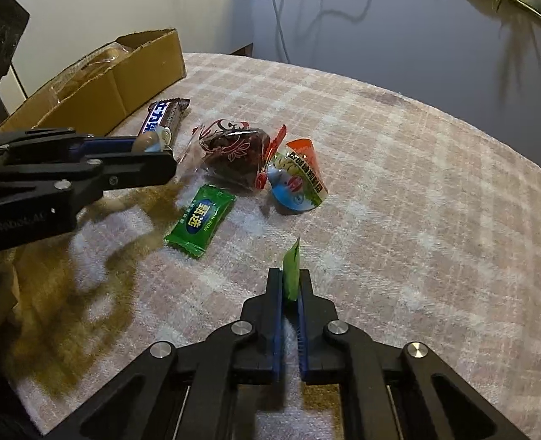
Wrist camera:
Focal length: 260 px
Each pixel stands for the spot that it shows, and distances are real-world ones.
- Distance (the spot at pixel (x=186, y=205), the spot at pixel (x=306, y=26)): 641 millimeters
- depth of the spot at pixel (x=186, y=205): 158 millimeters
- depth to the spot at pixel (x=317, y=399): 93 millimeters
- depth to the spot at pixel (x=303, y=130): 192 millimeters
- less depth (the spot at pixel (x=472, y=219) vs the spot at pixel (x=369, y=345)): the spot at pixel (x=369, y=345)
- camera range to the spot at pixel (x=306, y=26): 537 millimeters
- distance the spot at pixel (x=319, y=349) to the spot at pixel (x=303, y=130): 163 millimeters
